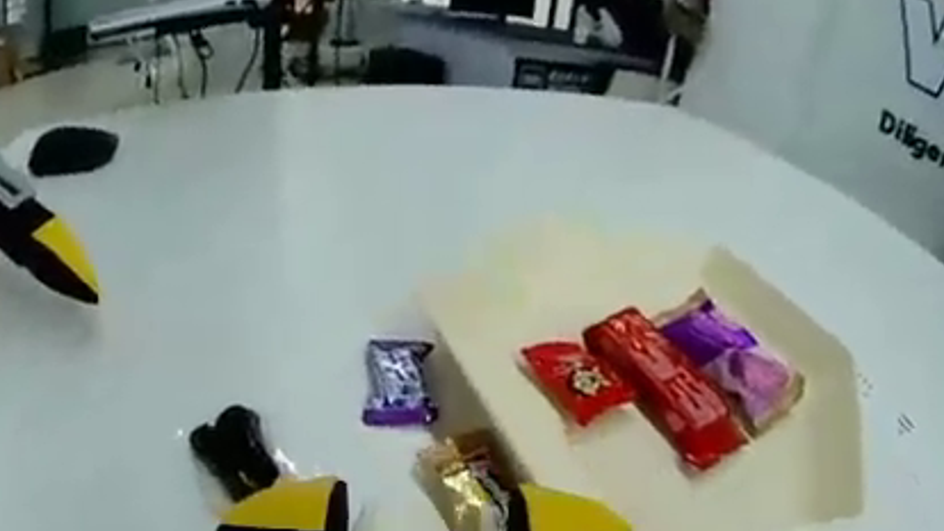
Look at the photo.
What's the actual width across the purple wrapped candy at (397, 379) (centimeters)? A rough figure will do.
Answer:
About 2 cm across.
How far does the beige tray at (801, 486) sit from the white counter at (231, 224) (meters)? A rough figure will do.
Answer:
That's roughly 0.33 m.
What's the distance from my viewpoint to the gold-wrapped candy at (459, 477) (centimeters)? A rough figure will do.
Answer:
Close to 15 cm.
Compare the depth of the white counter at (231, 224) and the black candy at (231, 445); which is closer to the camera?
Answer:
The black candy is nearer.
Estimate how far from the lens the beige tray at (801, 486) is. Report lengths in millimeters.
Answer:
Estimated at 132 mm.
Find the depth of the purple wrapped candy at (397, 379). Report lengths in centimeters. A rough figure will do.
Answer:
About 18 cm from the camera.
